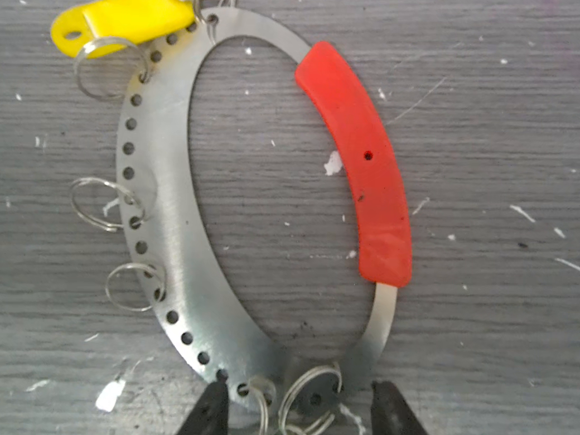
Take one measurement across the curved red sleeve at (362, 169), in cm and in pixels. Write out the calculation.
Physical size ≈ 8.3 cm
Edges: (320, 42), (402, 287)
Size in pixels = √((402 - 320)² + (287 - 42)²) = 258 px
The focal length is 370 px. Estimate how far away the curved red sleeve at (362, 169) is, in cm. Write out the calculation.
Distance = focal length × physical size / size in pixels = 370 × 8.3 / 258 = 11.9 cm
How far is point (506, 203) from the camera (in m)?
0.129
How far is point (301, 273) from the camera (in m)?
0.128
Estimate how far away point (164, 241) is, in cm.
12.8
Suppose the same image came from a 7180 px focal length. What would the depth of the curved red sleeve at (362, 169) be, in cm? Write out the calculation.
Distance = focal length × physical size / size in pixels = 7180 × 8.3 / 258 = 231.0 cm
